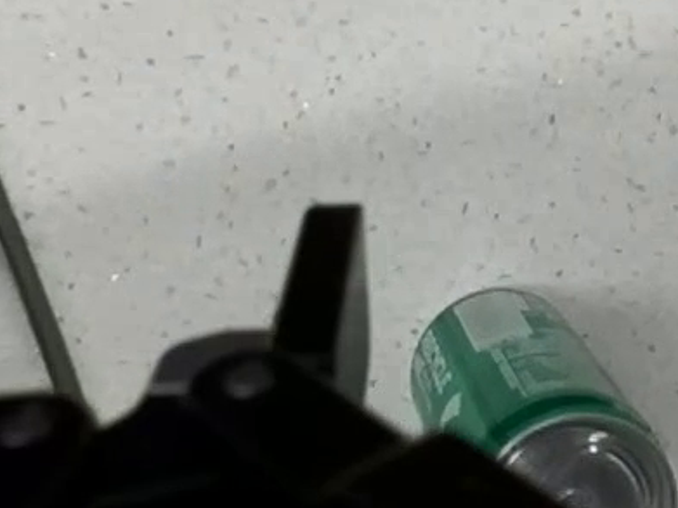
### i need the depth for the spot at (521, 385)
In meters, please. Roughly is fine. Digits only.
0.34

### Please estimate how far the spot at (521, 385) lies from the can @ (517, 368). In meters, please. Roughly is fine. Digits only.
0.01

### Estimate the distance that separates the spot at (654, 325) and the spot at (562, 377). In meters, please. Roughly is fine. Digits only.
0.09

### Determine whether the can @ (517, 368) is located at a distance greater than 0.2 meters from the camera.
Yes

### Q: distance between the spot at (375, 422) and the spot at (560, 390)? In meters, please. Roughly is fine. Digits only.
0.23

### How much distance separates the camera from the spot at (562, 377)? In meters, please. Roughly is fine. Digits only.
0.34

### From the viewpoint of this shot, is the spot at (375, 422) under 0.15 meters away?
Yes

